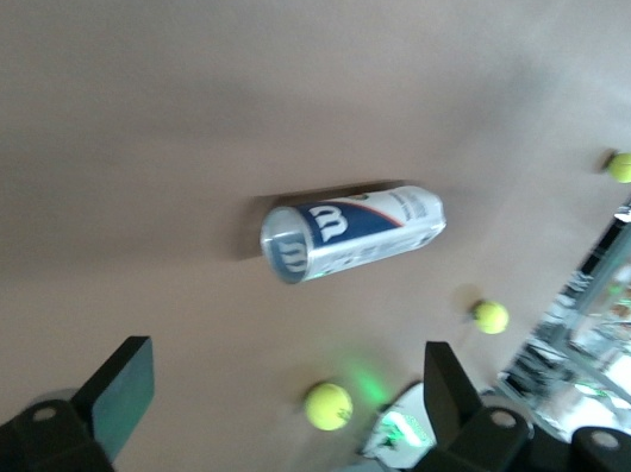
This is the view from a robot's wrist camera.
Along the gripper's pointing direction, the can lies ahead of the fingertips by 0.263 meters.
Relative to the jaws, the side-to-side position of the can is 0.010 meters right.
